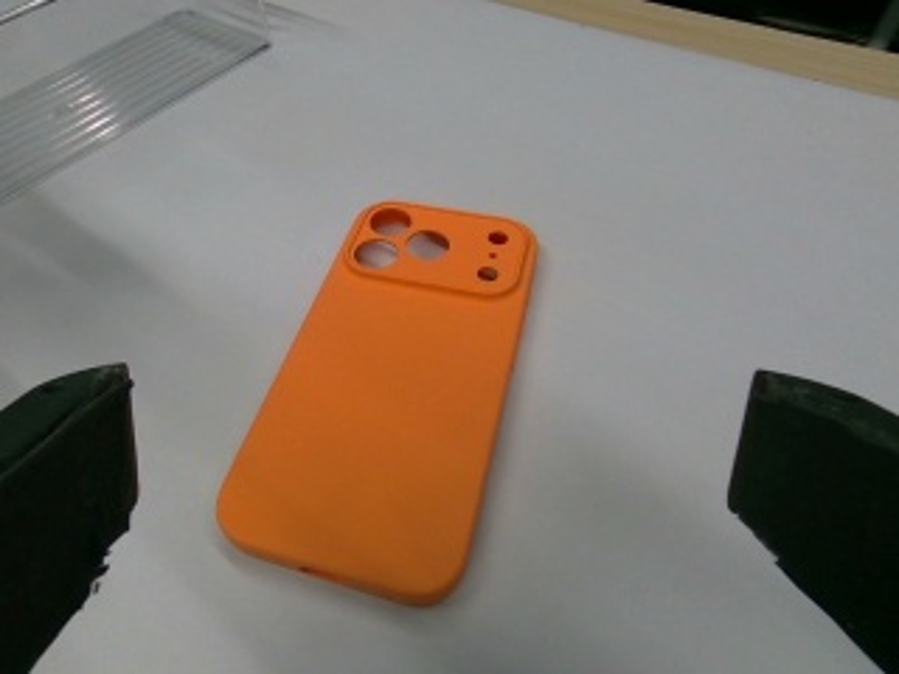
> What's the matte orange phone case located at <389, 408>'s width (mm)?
I'd estimate 74 millimeters.
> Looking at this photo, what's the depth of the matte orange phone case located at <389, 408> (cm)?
19.4 centimeters or so.
